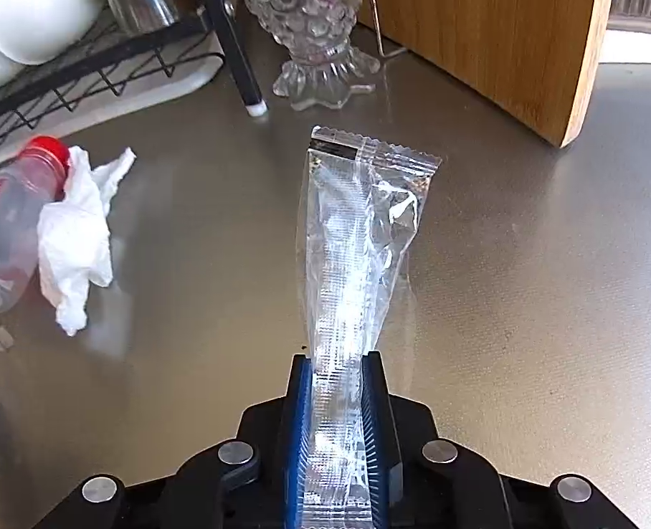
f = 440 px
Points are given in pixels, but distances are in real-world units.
As the crow flies, pixel (62,258) to pixel (214,353) is 0.106 m.
Pixel (214,353) has a depth from the camera of 0.182 m.
The distance from pixel (604,226) to pixel (84,438) is 0.260 m.
The camera sees pixel (62,258) at a depth of 0.207 m.
Between pixel (604,226) and pixel (487,425), the more distant from the lens is pixel (604,226).
The real-world distance between pixel (487,425) and pixel (100,347) is approximately 0.178 m.
Pixel (100,347) sits 0.195 m from the camera.
